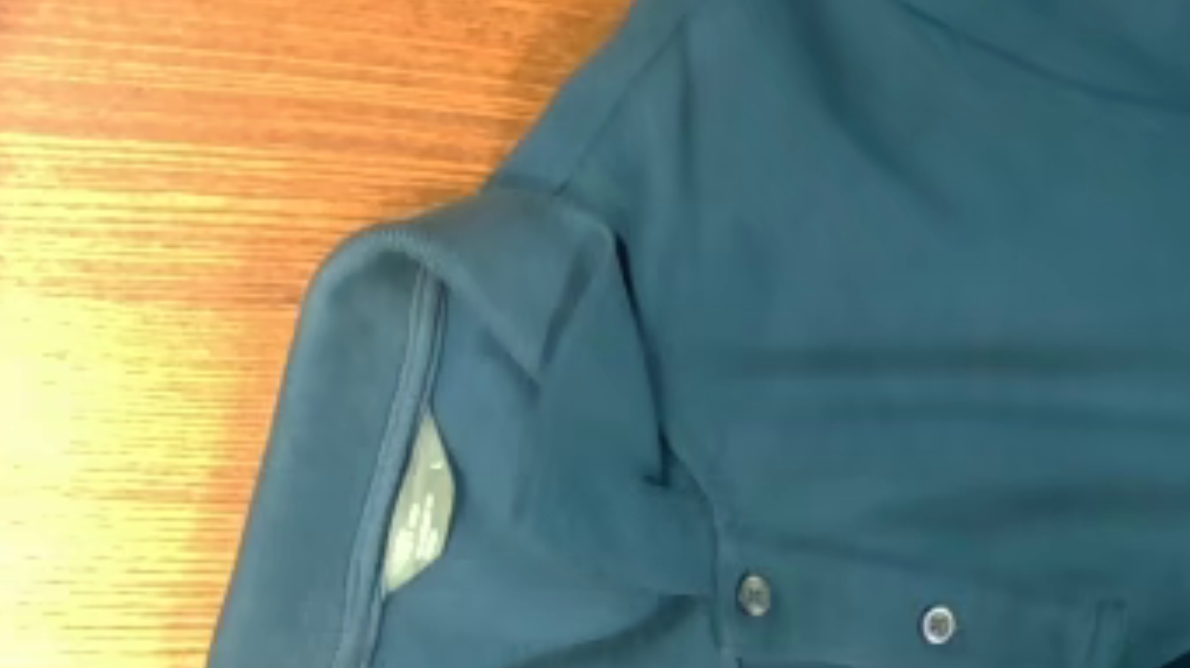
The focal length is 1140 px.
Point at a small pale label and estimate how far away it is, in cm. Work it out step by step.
Location: (428, 487)
Edge pixels: (405, 583), (440, 444)
Size in the image = sqrt((440 - 405)**2 + (583 - 444)**2) = 143 px
Actual size ~ 3.7 cm
Distance from the camera = focal length * actual size / size in the image = 1140 * 3.7 / 143 = 29.5 cm
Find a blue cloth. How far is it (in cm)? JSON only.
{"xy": [1027, 292], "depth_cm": 35.8}
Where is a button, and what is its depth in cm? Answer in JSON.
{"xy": [754, 592], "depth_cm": 32.8}
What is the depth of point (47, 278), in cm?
28.9
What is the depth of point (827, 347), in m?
0.340
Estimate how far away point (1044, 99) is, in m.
0.362
